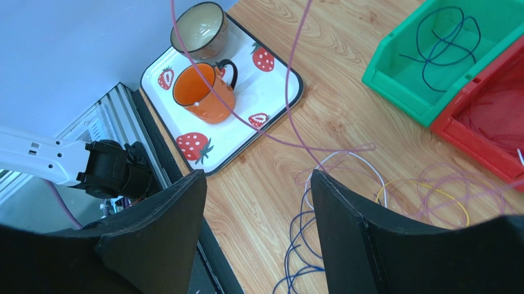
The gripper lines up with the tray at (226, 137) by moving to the left.
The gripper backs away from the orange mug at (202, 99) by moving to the right.
